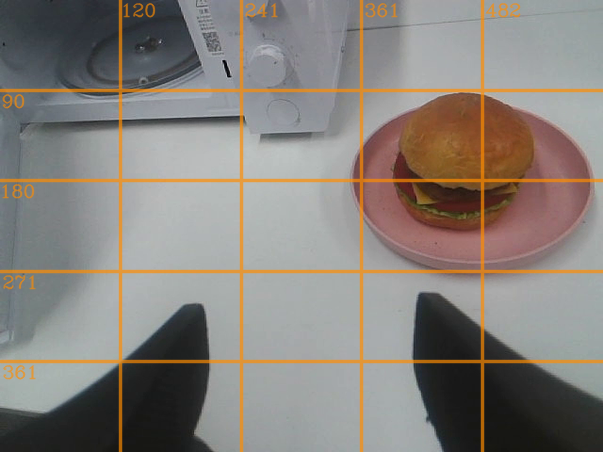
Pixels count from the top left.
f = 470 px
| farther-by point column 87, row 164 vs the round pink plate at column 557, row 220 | 6.7 inches |
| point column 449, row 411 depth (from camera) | 3.8 inches |
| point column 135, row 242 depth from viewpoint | 18.9 inches |
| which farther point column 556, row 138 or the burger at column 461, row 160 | point column 556, row 138 |
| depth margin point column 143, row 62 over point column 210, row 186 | 3.3 inches |
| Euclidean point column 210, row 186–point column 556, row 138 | 13.6 inches |
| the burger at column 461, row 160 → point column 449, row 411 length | 11.4 inches |
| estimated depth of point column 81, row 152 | 23.2 inches |
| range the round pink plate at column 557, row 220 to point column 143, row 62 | 19.6 inches |
